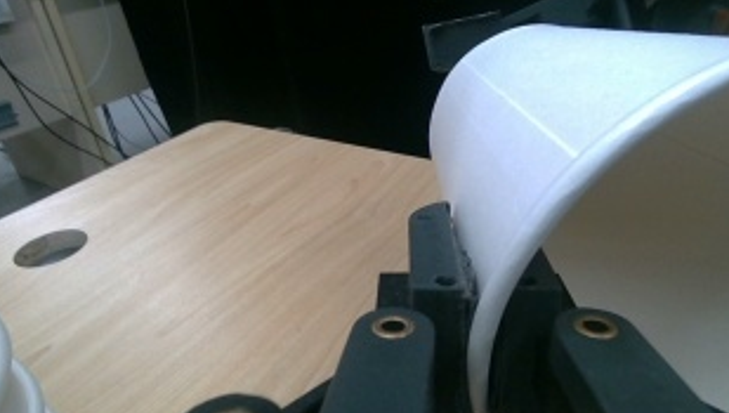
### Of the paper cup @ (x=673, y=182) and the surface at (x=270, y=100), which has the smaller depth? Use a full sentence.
Comparing the paper cup @ (x=673, y=182) with the surface at (x=270, y=100), the nearer to the camera is the paper cup @ (x=673, y=182).

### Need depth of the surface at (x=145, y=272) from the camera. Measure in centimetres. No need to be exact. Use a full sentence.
Along the camera's viewing axis, the surface at (x=145, y=272) is 37 cm out.

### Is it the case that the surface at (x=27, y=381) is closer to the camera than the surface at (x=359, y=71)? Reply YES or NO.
YES

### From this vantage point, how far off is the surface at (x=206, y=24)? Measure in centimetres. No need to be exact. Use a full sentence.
Seen from the camera, the surface at (x=206, y=24) lies at a depth of 136 cm.

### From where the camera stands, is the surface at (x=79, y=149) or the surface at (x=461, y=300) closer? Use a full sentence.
The surface at (x=79, y=149) and the surface at (x=461, y=300) differ in depth, and the closer of them is the surface at (x=461, y=300).

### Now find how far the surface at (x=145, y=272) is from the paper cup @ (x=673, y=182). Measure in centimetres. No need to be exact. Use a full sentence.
As the crow flies, the paper cup @ (x=673, y=182) to the surface at (x=145, y=272) is 34 cm.

